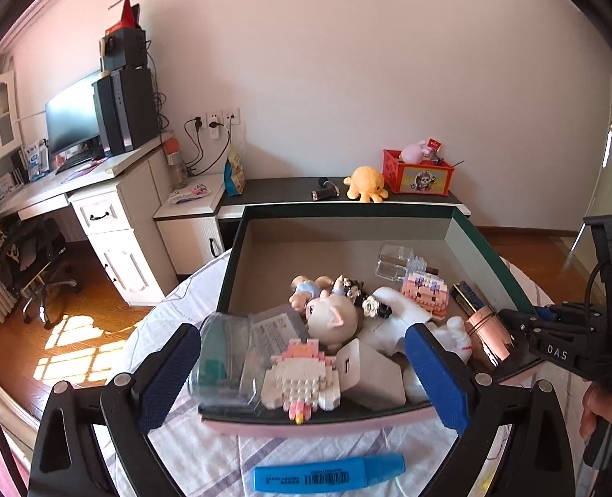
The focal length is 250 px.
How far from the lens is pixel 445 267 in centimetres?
28.8

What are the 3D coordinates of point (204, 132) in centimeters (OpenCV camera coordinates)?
(-50.8, -58.8, 111.1)

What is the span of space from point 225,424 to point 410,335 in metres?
0.119

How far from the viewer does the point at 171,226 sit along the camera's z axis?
999 mm

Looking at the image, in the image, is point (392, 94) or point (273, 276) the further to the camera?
point (392, 94)

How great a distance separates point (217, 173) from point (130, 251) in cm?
61.0

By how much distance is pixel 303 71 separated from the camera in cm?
99.0

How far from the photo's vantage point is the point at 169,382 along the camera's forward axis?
0.074m

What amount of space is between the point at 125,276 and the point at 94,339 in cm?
41.9

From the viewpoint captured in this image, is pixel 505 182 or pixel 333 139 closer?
pixel 333 139

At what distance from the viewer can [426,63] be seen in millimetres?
950

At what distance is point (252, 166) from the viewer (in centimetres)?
126.4

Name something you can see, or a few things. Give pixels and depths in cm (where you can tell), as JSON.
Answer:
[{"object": "grey card", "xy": [278, 332]}, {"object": "blue highlighter", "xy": [329, 472]}, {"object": "clear plastic container", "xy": [224, 361]}, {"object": "black hair clip", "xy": [366, 297]}, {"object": "box", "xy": [450, 219], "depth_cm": 31.4}, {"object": "striped bedsheet", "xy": [207, 460], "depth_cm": 12.6}]

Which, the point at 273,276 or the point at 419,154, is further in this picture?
the point at 419,154

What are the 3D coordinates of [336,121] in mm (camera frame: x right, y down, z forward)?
(153, -634, 1148)

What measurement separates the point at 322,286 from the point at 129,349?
206 millimetres

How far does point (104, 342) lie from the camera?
902 millimetres

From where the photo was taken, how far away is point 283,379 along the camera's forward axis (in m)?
0.125
